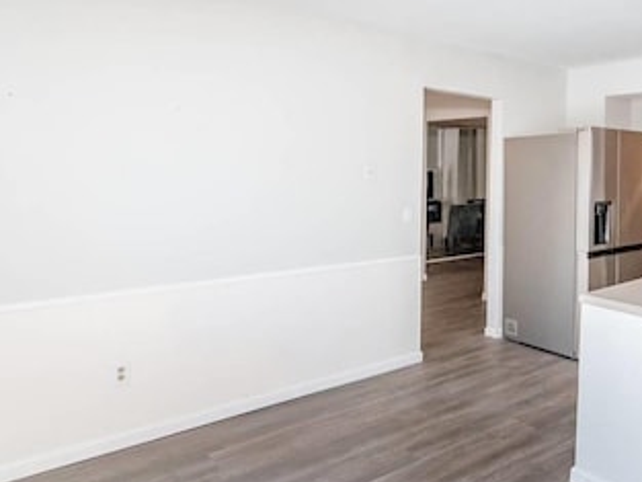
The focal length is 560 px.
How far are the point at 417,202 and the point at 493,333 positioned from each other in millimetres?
1541

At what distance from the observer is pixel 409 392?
3710mm

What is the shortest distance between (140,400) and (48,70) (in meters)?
1.71

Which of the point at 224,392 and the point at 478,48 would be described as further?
the point at 478,48

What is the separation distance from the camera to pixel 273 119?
347 centimetres

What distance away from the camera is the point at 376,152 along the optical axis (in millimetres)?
3883

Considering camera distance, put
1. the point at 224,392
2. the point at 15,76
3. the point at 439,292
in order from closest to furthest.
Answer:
the point at 15,76, the point at 224,392, the point at 439,292

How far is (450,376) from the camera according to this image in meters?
3.95

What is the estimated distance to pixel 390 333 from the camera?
4.11 meters

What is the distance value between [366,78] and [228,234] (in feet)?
4.57

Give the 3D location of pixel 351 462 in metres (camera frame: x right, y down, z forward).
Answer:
(0.18, 1.11, 2.92)

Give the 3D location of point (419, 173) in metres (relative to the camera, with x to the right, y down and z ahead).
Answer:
(0.75, -0.50, 4.07)

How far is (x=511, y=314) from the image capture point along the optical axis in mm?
4640

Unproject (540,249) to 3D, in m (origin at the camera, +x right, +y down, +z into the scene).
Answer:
(1.81, 0.07, 4.36)

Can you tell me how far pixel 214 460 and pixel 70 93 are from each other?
193 centimetres

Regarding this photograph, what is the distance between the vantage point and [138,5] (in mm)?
3019

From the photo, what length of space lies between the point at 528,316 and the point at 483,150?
14.8ft

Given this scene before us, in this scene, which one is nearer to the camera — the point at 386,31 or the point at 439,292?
the point at 386,31

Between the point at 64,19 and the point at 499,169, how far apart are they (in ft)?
10.9

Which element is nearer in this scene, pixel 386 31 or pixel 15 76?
pixel 15 76

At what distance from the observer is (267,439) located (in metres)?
3.21

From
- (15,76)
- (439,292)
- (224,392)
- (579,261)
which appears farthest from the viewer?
(439,292)

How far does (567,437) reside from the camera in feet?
9.70
